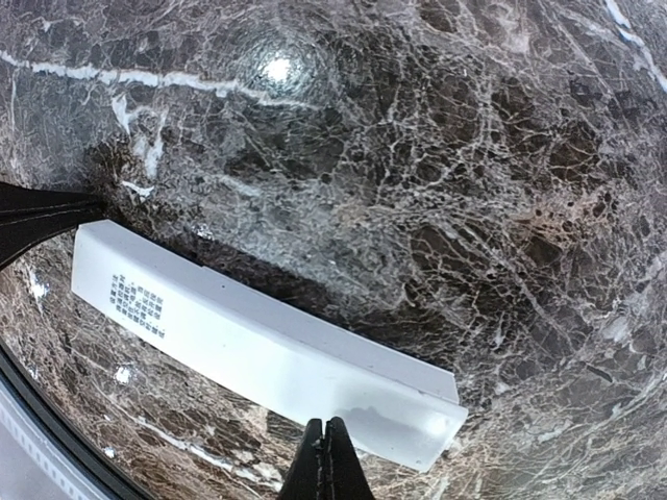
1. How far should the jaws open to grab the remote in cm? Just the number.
3.4
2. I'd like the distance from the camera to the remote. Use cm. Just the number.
10.3
